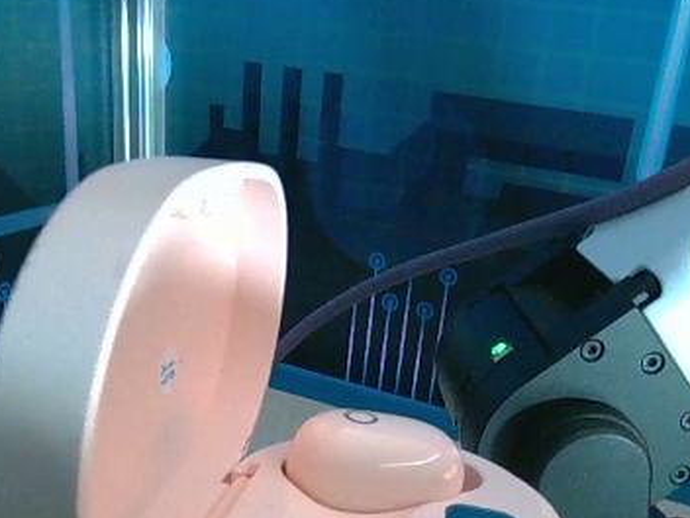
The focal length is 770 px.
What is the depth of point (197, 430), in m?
0.092
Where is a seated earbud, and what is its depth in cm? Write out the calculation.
Pixel: (369, 452)
Endpoints: (285, 462), (463, 462)
Apparent size = 463 − 285 = 178 px
Actual size ≈ 2.0 cm
Distance = focal length × actual size / apparent size = 770 × 2.0 / 178 = 8.7 cm
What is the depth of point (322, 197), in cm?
75.0
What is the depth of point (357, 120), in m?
0.710
